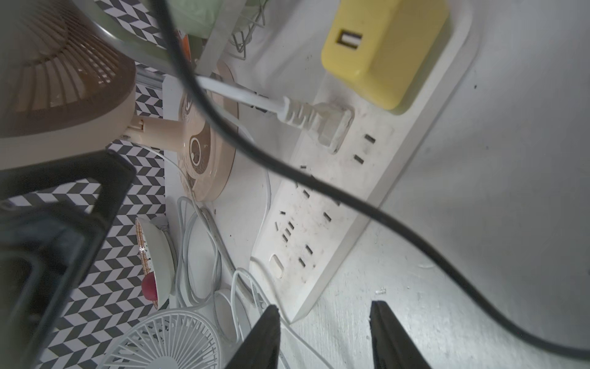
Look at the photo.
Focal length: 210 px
**Question:** Flicking between left and right images of a stereo camera here, which would appear to jump less: the yellow adapter at (382, 36) or the small white fan at (175, 340)?
**Answer:** the small white fan

**Question:** Would a hand coming straight in from the left edge of the frame pass the white power strip at (312, 229)'s horizontal position before reaching the small white fan at (175, 340)'s?
**Answer:** no

**Question:** After the white power strip at (312, 229) and the small white fan at (175, 340) trade places, the small white fan at (175, 340) ends up on which side of where it started in the image, right or left?
**Answer:** right

